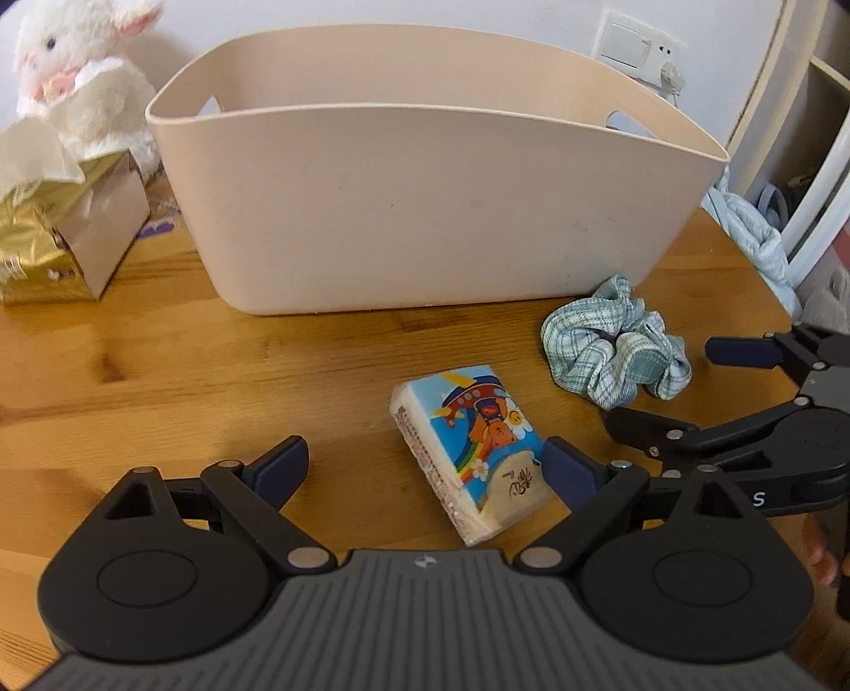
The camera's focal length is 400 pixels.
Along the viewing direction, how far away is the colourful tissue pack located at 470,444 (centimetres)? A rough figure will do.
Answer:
14 cm
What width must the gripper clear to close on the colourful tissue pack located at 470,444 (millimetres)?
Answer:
44 mm
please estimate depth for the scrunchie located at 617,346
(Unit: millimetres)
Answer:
183 mm
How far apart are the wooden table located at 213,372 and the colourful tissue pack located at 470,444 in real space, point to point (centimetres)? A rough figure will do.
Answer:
13 cm
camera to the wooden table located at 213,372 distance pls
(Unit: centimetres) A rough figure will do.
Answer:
18 cm
